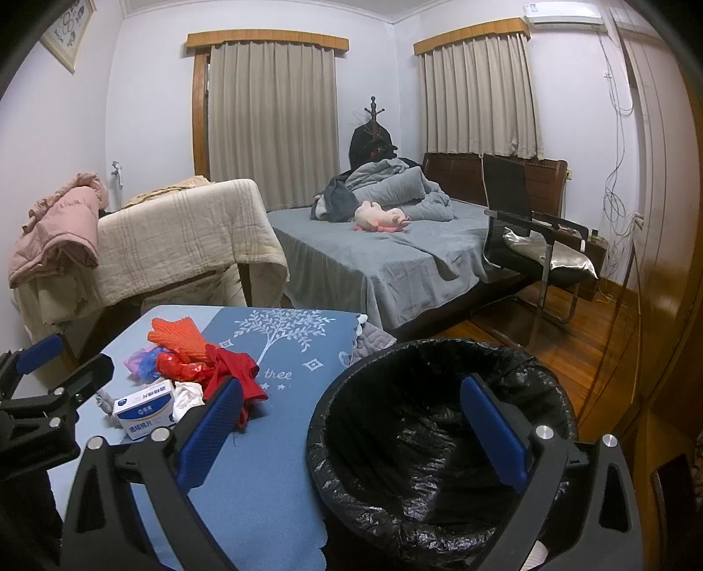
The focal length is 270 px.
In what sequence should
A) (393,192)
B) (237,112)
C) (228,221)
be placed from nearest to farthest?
(228,221), (393,192), (237,112)

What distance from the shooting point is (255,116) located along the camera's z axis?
218.0cm

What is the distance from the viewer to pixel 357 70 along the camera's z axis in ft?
8.160

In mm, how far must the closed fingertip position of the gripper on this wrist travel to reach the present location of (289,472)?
211

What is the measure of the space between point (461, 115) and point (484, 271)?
213.4cm

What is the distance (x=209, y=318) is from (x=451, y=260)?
1.022 meters

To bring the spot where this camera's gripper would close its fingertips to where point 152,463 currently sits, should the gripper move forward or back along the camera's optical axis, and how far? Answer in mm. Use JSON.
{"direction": "back", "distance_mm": 79}

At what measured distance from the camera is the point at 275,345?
47.3 centimetres

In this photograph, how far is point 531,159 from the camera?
1850 mm

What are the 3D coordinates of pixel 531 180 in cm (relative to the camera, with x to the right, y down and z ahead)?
(164.8, -109.3, 189.9)

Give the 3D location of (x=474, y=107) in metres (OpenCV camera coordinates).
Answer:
(1.292, -2.022, 2.085)

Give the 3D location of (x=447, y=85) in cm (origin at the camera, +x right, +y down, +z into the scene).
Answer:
(108.7, -244.8, 221.5)

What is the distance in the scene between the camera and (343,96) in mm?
2576

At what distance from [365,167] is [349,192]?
0.236 m

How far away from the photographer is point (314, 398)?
14.02 inches

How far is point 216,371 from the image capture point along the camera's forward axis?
32.5cm

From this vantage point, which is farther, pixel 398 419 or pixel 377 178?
pixel 377 178

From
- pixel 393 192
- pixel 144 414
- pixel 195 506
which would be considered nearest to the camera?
pixel 195 506

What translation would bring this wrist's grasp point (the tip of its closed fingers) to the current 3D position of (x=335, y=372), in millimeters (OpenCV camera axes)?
(-27, 78, 283)

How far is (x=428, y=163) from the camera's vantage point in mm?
2935

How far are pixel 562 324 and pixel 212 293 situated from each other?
2.444 m

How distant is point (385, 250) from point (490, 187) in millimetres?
670

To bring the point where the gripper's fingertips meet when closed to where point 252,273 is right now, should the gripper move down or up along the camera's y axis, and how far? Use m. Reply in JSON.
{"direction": "up", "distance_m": 0.125}

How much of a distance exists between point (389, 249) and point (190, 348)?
878 millimetres

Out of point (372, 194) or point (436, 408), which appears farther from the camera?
point (372, 194)

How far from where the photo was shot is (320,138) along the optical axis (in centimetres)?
266.0

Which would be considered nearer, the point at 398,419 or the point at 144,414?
the point at 144,414
